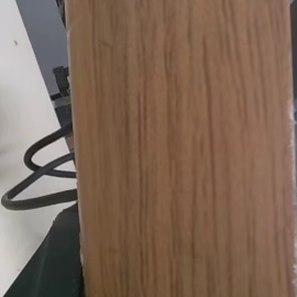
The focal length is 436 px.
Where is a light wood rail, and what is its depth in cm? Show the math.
Location: (179, 181)
Edge pixels: (79, 174), (294, 165)
Size in the image = √((294 - 79)² + (174 - 165)²) = 215 px
True size ≈ 3.0 cm
Distance = focal length × true size / size in the image = 436 × 3.0 / 215 = 6.1 cm
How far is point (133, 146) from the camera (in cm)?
6.0
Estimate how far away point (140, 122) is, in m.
0.060
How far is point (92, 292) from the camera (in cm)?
6.2
